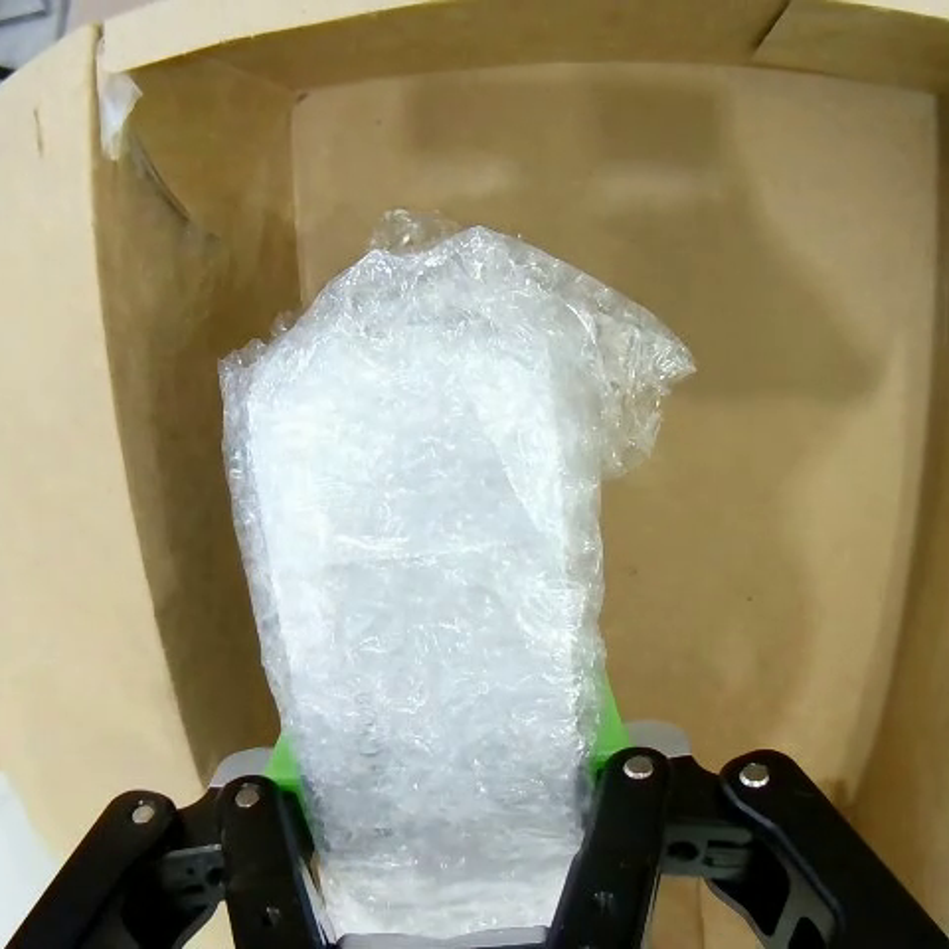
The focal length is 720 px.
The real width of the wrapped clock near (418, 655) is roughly 5 centimetres.
